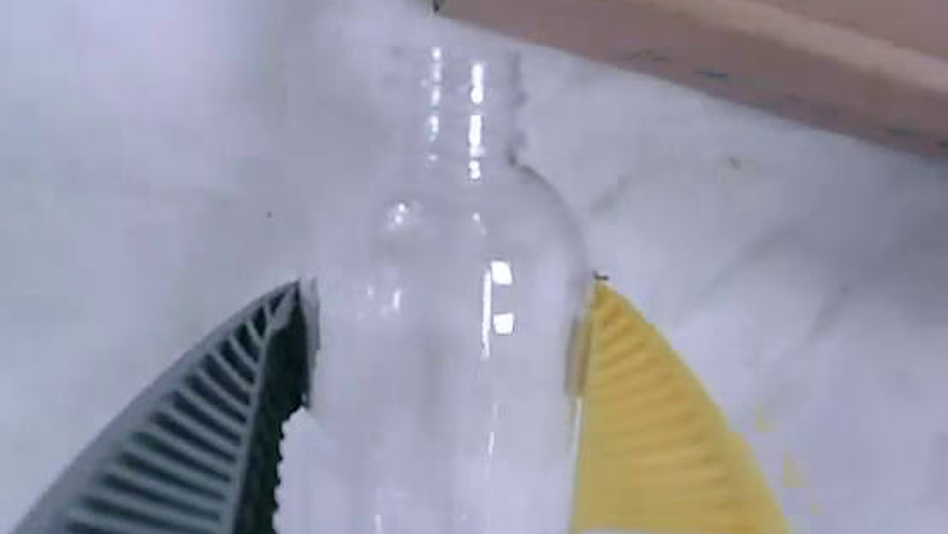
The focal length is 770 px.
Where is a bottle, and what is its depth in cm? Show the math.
Position in the image: (453, 288)
Edges: (320, 318), (572, 332)
Span in the image = √((572 − 320)² + (332 − 318)²) = 252 px
True span ≈ 4.1 cm
Depth = focal length × true span ÷ span in the image = 770 × 4.1 ÷ 252 = 12.5 cm
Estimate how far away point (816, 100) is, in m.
0.132
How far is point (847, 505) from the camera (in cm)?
16.0
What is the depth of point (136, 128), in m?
0.149
